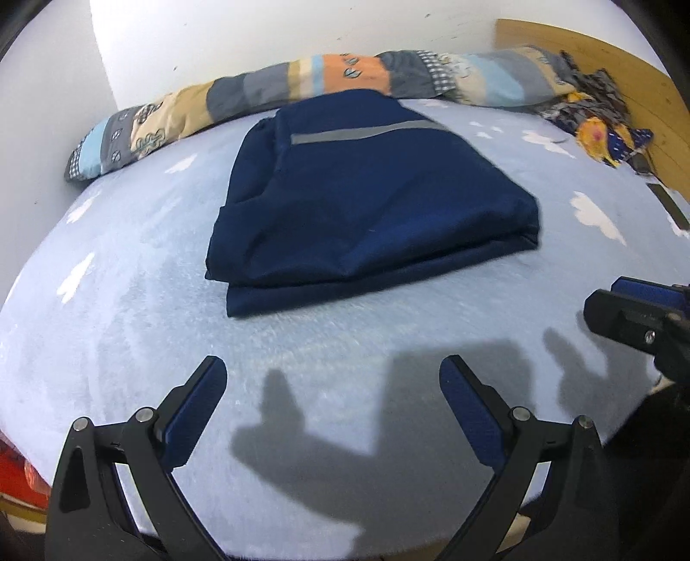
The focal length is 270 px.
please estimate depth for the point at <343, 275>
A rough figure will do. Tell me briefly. The distance between the lens and the point at <343, 275> is 17 centimeters.
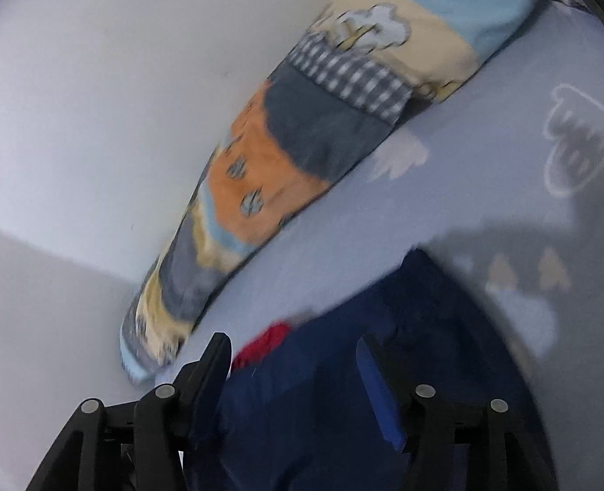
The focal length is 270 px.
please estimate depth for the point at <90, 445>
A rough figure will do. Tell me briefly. The distance between the lens and the point at <90, 445> is 4 centimeters.
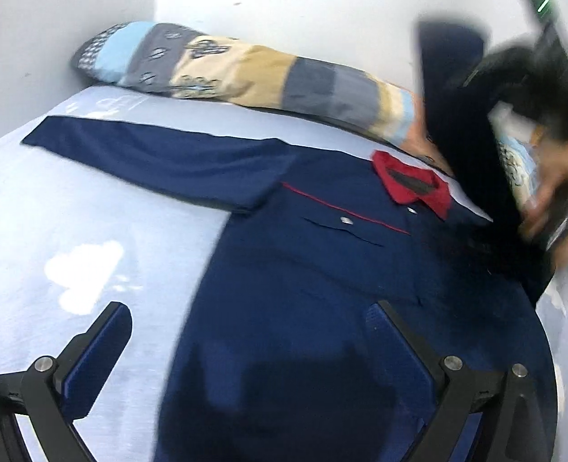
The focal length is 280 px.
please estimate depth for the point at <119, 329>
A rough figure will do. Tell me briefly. The distance between the lens and the point at <119, 329> is 9 centimeters.
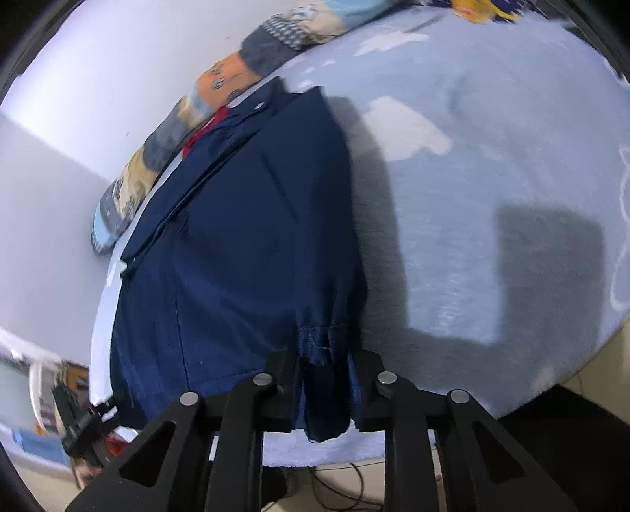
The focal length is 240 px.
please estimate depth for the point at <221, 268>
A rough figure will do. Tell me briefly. The distance between the lens and the point at <221, 268> is 18 centimeters.
